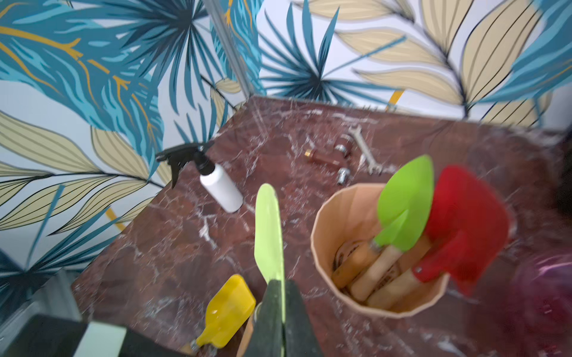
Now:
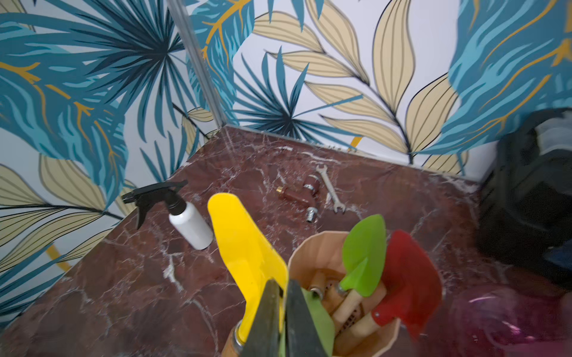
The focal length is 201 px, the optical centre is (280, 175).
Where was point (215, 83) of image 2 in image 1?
[240, 50]
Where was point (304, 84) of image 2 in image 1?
[334, 34]
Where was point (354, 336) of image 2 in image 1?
[389, 294]
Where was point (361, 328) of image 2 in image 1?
[398, 288]
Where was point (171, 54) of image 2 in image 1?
[195, 23]
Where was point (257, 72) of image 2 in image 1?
[282, 30]
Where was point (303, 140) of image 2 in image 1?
[334, 103]
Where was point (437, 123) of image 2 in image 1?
[506, 59]
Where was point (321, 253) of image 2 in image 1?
[354, 210]
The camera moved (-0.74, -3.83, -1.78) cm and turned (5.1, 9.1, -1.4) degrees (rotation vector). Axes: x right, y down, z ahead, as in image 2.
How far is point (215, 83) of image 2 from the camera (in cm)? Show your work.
Same point in image 1: (240, 50)
Lens distortion: small, but non-square pixels can throw off triangulation
Depth ≈ 70.3 cm
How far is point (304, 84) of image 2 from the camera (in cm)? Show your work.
Same point in image 1: (334, 34)
Lens distortion: small, but non-square pixels can throw off triangulation
Depth ≈ 54.5 cm
